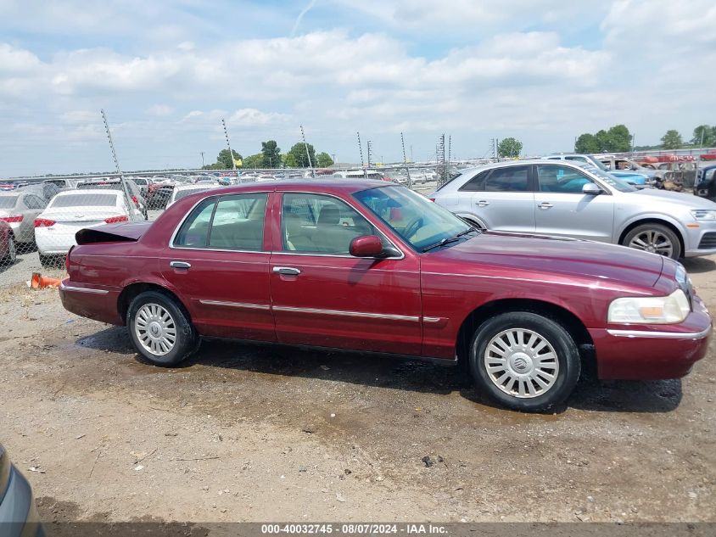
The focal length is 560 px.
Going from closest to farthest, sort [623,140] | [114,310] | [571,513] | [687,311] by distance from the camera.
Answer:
1. [571,513]
2. [687,311]
3. [114,310]
4. [623,140]

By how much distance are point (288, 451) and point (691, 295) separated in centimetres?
300

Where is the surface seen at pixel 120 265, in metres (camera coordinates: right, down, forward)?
(-2.17, -0.02, 5.09)

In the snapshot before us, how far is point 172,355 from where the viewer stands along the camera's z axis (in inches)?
198

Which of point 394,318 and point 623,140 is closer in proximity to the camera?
point 394,318

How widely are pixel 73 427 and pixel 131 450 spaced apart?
2.37 ft

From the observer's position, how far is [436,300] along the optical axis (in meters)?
3.95

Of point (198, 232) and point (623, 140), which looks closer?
point (198, 232)

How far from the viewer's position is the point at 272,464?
11.3 feet

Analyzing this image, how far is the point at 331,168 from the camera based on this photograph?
1766 centimetres

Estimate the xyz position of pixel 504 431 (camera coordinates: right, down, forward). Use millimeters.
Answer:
(967, 1077, 3669)

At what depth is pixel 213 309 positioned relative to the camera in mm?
4786

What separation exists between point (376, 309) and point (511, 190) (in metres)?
5.17

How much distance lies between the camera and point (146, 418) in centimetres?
415

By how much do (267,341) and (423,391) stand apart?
137cm

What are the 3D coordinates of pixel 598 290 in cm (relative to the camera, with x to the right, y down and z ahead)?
(156, 14, 360)

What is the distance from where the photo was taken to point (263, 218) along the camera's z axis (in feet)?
15.3

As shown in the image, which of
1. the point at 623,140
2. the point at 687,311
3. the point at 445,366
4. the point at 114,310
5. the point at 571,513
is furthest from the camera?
the point at 623,140

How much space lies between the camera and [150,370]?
5.14 meters

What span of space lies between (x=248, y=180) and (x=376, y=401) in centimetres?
1268

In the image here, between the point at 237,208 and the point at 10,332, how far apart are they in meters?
3.81

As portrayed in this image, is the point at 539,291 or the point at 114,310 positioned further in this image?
the point at 114,310

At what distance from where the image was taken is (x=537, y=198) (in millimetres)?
8303
